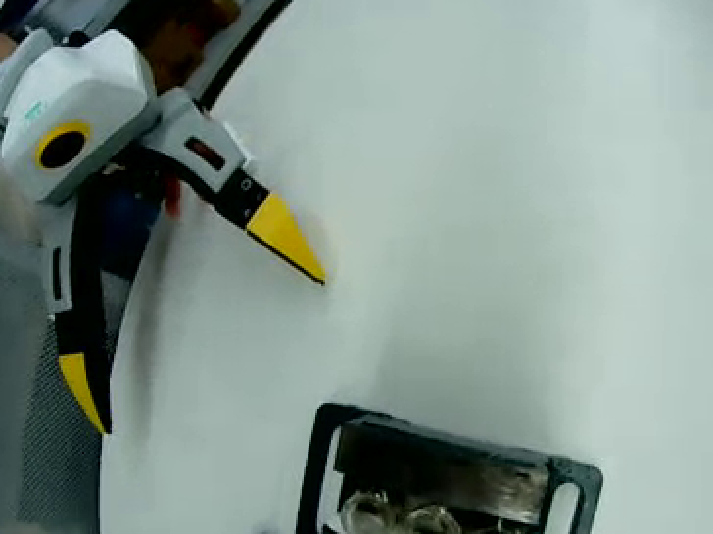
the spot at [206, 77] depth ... 150.2 centimeters
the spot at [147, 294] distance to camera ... 27.1 centimeters
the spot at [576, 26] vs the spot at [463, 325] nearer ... the spot at [463, 325]
